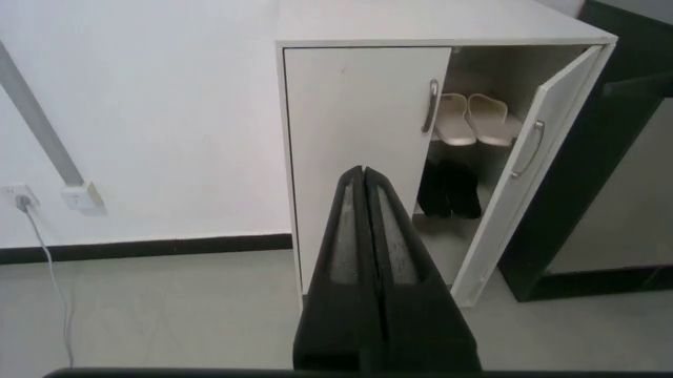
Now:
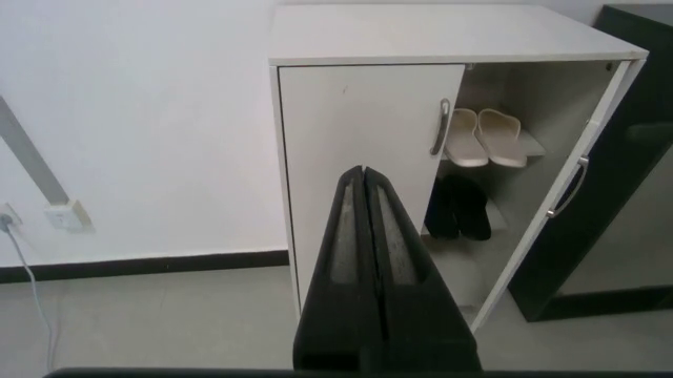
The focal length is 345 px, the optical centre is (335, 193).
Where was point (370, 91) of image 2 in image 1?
[366, 72]
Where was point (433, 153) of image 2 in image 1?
[424, 131]
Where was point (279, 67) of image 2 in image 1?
[284, 49]
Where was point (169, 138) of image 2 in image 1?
[180, 122]
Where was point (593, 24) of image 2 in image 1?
[576, 16]
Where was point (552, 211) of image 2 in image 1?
[536, 188]
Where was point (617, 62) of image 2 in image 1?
[590, 46]
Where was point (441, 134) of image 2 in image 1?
[430, 113]
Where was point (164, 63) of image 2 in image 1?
[176, 51]
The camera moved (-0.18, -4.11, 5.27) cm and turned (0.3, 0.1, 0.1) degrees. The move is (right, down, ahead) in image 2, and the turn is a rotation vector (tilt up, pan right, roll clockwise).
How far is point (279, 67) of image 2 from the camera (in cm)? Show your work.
Same point in image 1: (284, 49)
Lens distortion: small
Without the rotation = (284, 49) rotated by (-0.3, -0.1, -0.1) degrees = (283, 51)
Parallax in y = 51 − 67 = -16 px
Pixels from centre = 51 − 193 = -142 px
Depth = (focal length × move down − pixels from centre × move ahead) / parallax = (345 × (-4.11) − (-142) × 5.27) / (-16) = (-1417.95 − (-748.34)) / (-16) = -669.61 / (-16) = 41.9 cm
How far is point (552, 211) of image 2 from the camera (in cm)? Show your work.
Same point in image 1: (536, 188)
Lens distortion: small
Without the rotation = (536, 188) rotated by (-0.3, -0.1, -0.1) degrees = (535, 189)
Parallax in y = 189 − 211 = -22 px
Pixels from centre = 189 − 193 = -4 px
Depth = (focal length × move down − pixels from centre × move ahead) / parallax = (345 × (-4.11) − (-4) × 5.27) / (-22) = (-1417.95 − (-21.08)) / (-22) = -1396.87 / (-22) = 63.5 cm
